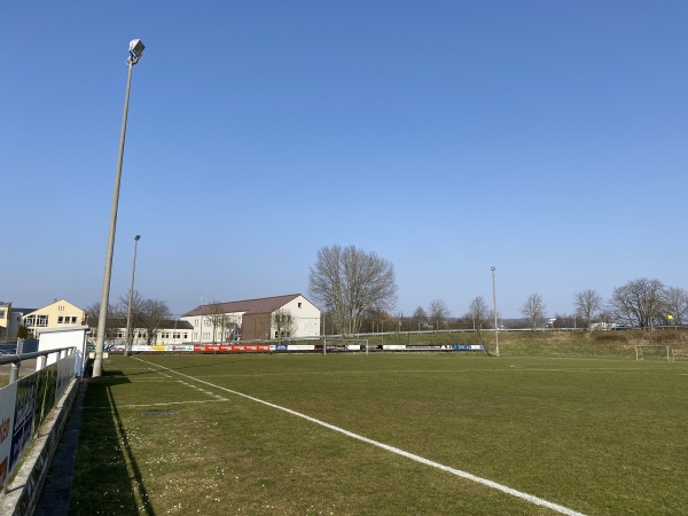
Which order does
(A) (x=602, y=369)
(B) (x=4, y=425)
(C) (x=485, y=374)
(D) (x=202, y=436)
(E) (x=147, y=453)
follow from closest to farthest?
(B) (x=4, y=425), (E) (x=147, y=453), (D) (x=202, y=436), (C) (x=485, y=374), (A) (x=602, y=369)

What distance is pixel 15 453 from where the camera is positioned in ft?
14.2

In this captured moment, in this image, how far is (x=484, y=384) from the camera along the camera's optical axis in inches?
716

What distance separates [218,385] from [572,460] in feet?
41.1

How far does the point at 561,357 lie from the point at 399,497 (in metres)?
55.3

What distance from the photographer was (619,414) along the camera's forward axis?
1088 centimetres

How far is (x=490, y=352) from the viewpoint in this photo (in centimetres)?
5925

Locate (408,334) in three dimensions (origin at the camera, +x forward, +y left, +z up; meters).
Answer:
(79.19, -10.77, -12.67)

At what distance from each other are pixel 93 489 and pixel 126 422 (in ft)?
14.2

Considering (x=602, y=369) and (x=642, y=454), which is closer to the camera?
(x=642, y=454)

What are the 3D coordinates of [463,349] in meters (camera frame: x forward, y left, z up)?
(60.66, -15.26, -11.61)

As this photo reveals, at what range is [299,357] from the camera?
4697cm

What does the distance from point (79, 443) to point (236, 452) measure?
8.25 ft

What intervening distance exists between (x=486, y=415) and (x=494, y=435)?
7.60 feet

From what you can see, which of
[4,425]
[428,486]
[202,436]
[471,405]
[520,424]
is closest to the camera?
[4,425]

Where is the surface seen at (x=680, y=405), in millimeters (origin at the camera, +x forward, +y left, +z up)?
(12898, -9111, -3989)

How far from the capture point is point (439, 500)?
4.74m

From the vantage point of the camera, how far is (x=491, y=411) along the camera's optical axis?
11.1 metres

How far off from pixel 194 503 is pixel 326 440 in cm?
323

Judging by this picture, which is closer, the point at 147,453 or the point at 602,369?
the point at 147,453

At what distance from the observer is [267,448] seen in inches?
274

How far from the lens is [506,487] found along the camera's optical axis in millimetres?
5156
